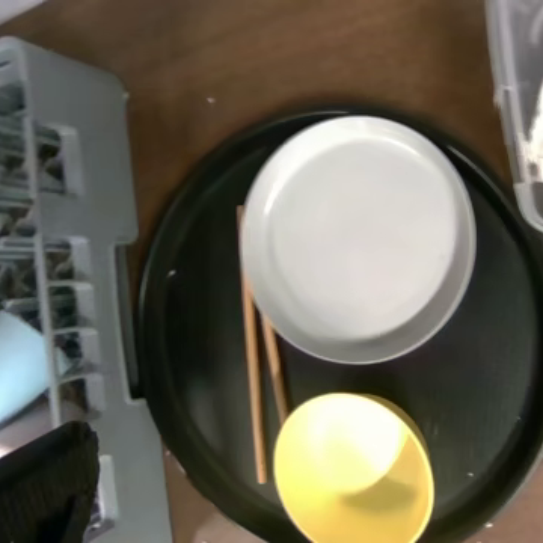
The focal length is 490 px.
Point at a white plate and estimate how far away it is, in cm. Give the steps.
Location: (359, 227)
Endpoints: (358, 116), (358, 362)
Size in the image = 362 - 116 = 246 px
Real size ≈ 18.8 cm
Distance = focal length * real size / size in the image = 490 * 18.8 / 246 = 37.4 cm
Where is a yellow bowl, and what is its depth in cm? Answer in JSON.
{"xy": [353, 472], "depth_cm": 39.2}
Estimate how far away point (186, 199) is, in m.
0.44
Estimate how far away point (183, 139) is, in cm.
45.9
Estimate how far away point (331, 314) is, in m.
0.40
